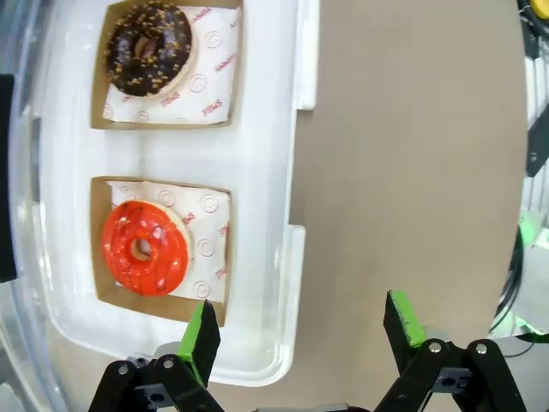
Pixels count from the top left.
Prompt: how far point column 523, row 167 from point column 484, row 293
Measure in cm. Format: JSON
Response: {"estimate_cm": 14.6}

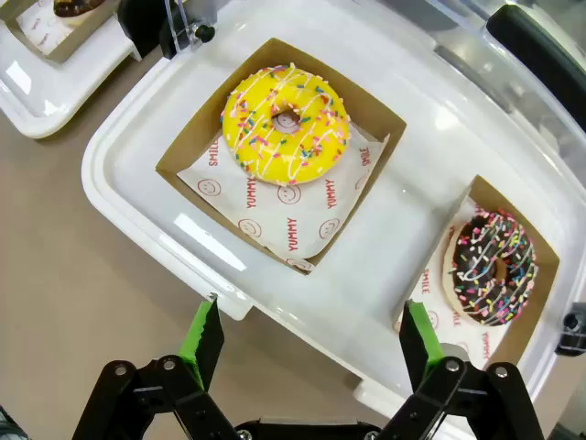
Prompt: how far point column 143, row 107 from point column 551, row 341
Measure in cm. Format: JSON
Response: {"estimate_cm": 42.5}

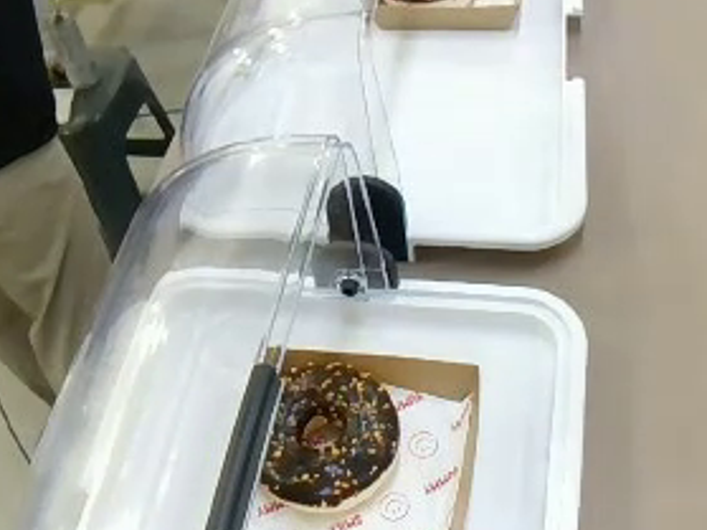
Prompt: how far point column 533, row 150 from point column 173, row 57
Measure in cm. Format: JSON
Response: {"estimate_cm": 177.6}

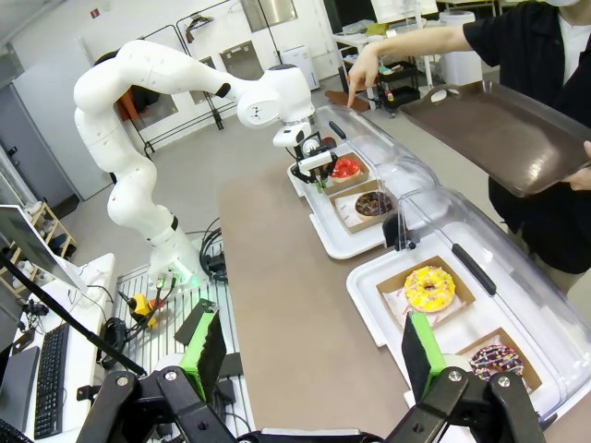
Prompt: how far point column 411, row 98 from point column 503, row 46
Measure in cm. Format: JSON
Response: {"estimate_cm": 262.1}

